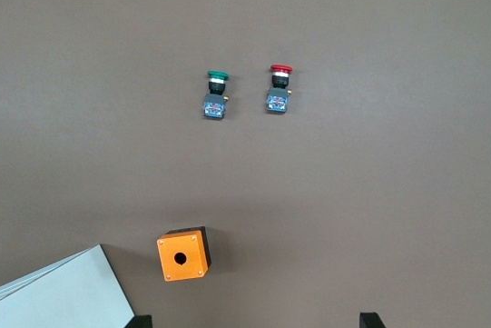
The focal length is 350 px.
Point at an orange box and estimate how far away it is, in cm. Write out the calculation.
Position in the image: (183, 250)
Opposite edges: (160, 258), (208, 249)
Size in the image = √((208 - 160)² + (258 - 249)²) = 49 px
Real size ≈ 8.3 cm
Depth = focal length × real size / size in the image = 350 × 8.3 / 49 = 59.3 cm
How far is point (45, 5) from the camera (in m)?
0.616
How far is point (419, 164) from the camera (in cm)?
64.0
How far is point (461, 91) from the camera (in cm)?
61.8
